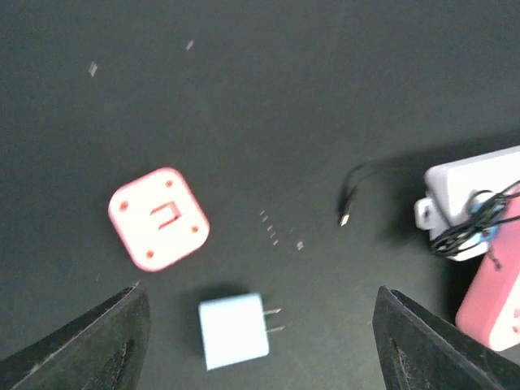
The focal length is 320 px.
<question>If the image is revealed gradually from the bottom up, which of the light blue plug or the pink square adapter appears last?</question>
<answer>the pink square adapter</answer>
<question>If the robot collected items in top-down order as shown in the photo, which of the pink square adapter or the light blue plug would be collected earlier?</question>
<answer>the pink square adapter</answer>
